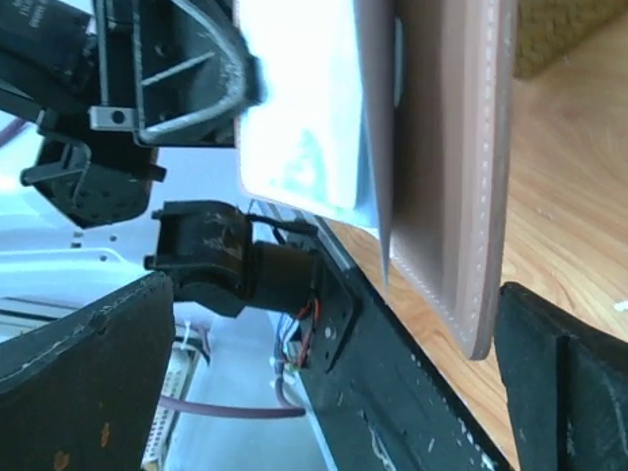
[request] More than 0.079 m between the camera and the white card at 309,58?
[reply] Yep.
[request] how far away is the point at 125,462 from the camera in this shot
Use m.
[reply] 0.121 m.
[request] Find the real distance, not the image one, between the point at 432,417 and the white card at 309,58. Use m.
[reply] 0.259 m.
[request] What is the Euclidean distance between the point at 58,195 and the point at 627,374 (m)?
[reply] 0.375 m.
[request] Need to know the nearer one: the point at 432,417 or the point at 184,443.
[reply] The point at 432,417.
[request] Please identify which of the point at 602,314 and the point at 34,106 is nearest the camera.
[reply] The point at 602,314.
